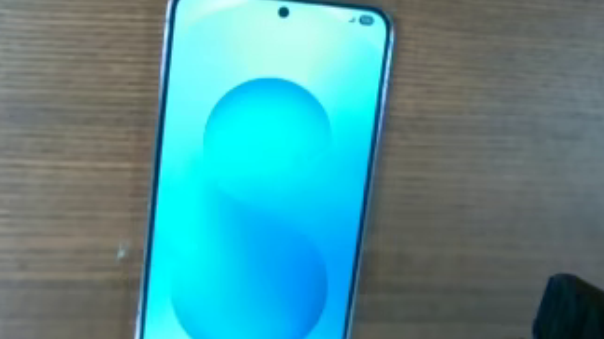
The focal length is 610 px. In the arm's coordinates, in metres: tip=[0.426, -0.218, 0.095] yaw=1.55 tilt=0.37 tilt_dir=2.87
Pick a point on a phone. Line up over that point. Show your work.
Phone: pixel (274, 62)
Going straight down, the gripper lands at: (217, 173)
Gap right in the image ≈ 0.018 m
Gap up in the image ≈ 0.035 m
Image right, in the arm's axes = (cos(yaw), sin(yaw)) = (cos(1.55), sin(1.55)) = (0.021, 1.000)
Image up, in the arm's axes = (-sin(yaw), cos(yaw)) = (-1.000, 0.021)
Move = gap right × image right + gap up × image up = 0.018 × (0.021, 1.000) + 0.035 × (-1.000, 0.021) = (-0.035, 0.019) m
New position = tip + move = (0.426, -0.218) + (-0.035, 0.019) = (0.391, -0.199) m
Length of the move = √((-0.035)² + 0.019²) = 0.040 m
Lined up already (within 0.02 m)? 0.040 ≥ 0.02, so no
